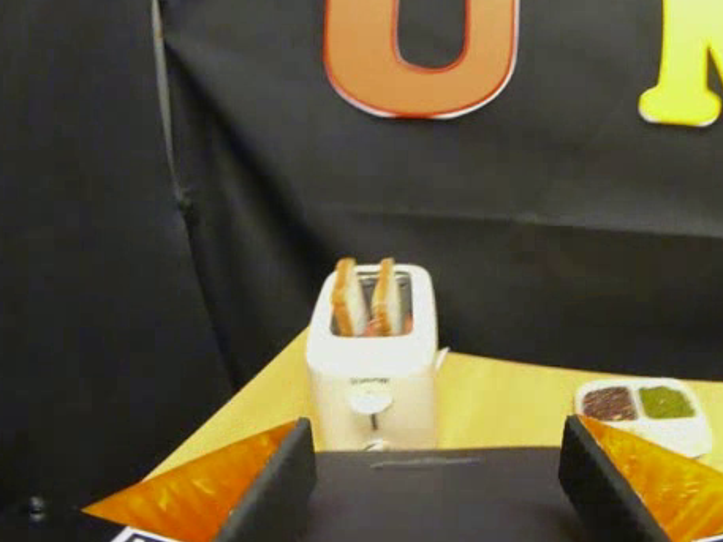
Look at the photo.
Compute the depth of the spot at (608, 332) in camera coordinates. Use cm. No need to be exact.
71 centimeters, roughly.
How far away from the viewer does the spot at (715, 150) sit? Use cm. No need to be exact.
It's about 55 centimeters away.
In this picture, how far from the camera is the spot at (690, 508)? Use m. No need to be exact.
The camera is 0.08 meters from the spot at (690, 508).
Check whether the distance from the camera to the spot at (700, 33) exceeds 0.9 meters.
No.
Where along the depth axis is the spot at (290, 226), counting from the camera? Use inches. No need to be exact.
32 inches.
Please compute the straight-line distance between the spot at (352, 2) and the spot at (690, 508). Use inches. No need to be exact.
approx 30 inches
